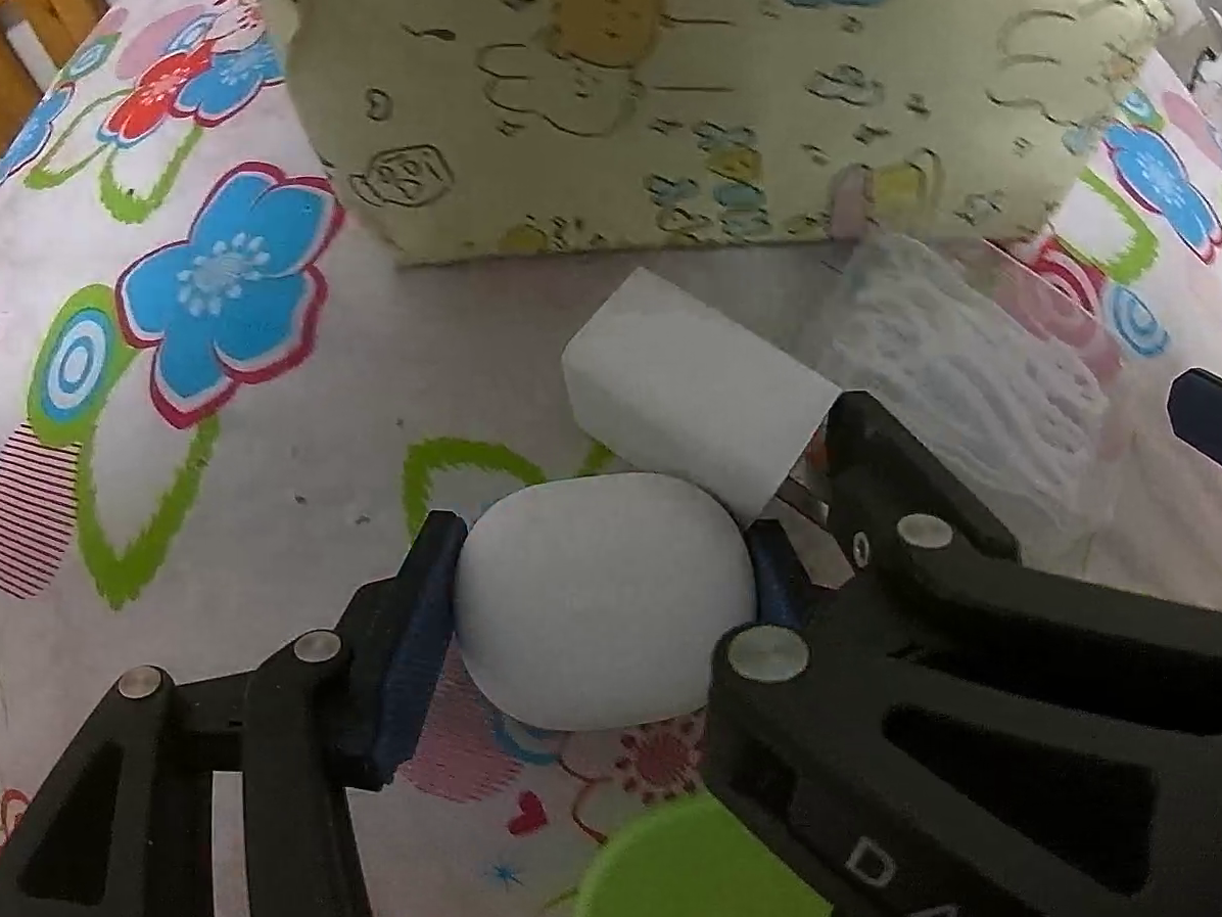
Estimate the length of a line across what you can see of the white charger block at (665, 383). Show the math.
Physical size ≈ 4.5 cm
Endpoints: (579, 330), (795, 463)
Apparent size = √((795 - 579)² + (463 - 330)²) = 254 px
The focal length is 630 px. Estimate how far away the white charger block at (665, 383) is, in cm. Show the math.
Depth = focal length · physical size / apparent size = 630 · 4.5 / 254 = 11.2 cm
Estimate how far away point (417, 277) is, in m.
0.165
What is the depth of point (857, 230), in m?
0.155
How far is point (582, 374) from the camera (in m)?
0.114
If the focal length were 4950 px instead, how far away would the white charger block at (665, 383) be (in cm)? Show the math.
Depth = focal length · physical size / apparent size = 4950 · 4.5 / 254 = 87.7 cm
